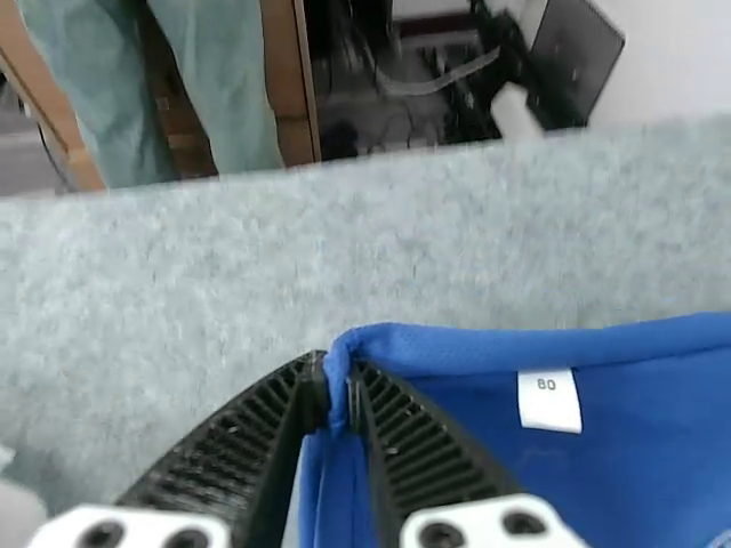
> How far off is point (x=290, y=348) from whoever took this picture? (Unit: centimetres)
25.1 cm
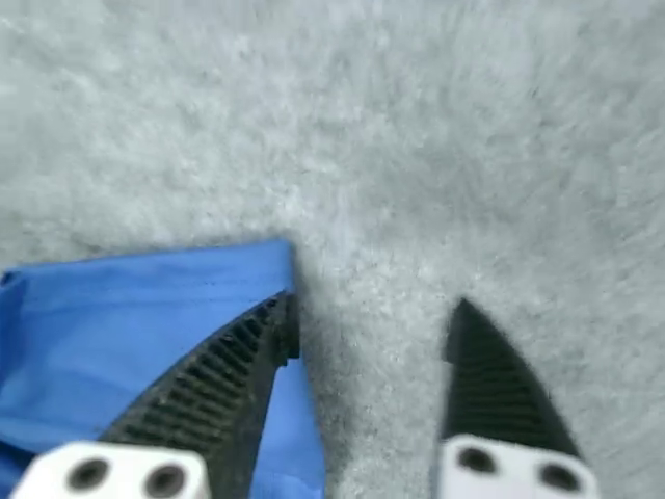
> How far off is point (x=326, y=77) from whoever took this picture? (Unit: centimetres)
13.1 cm
